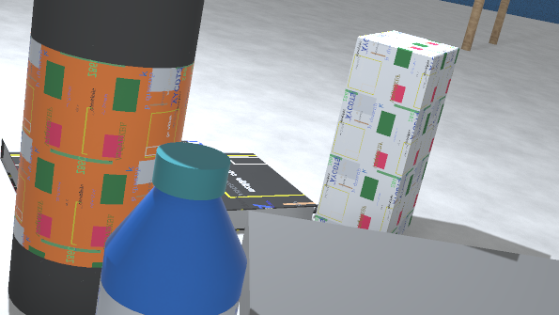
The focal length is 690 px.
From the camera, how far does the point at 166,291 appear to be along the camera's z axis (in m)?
0.27

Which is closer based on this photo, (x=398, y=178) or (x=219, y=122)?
(x=398, y=178)

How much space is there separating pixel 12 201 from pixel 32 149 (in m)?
0.17

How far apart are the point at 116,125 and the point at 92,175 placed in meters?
0.03

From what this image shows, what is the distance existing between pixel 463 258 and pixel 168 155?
0.30m

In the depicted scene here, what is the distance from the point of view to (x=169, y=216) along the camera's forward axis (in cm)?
27.1

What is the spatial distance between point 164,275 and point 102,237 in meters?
0.12

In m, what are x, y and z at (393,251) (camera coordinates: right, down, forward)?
(0.082, 0.067, 0.492)

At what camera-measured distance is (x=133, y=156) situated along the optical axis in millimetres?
369

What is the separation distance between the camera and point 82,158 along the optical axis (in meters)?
0.36

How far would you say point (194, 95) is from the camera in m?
0.92

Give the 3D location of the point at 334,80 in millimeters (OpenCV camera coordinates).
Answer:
(97, -135, 1201)

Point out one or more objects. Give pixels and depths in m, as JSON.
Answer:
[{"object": "box", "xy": [385, 131], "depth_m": 0.528}, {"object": "bottle", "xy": [170, 281], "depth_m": 0.266}]

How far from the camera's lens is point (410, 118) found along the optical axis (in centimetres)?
51.7

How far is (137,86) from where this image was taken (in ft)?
1.16

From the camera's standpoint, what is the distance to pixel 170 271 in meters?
0.27
